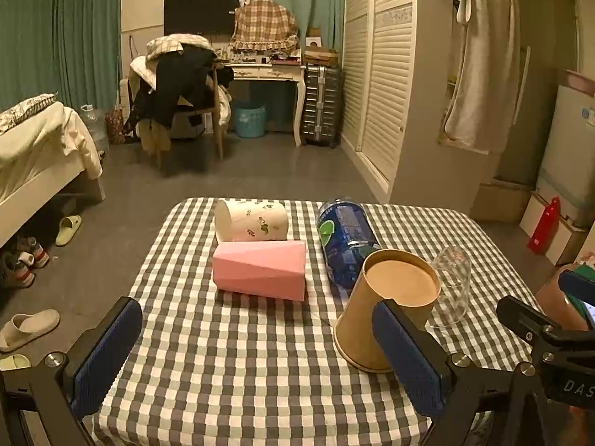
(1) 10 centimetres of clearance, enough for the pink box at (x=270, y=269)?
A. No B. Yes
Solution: B
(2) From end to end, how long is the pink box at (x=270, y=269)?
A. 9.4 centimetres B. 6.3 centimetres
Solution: A
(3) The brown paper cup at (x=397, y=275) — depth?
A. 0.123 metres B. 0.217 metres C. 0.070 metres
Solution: B
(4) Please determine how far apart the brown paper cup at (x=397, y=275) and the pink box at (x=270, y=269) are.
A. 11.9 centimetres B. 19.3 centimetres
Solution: A
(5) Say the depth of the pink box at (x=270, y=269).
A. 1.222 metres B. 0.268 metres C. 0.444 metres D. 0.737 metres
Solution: B
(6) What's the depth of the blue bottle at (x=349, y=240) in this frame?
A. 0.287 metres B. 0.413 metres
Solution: A
